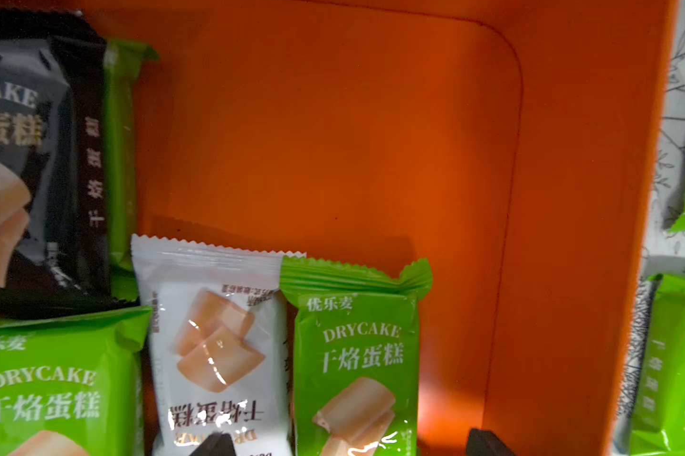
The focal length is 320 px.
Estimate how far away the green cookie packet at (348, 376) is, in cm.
11.7
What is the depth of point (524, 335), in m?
0.116
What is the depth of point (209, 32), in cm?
11.2
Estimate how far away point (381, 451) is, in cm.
11.8
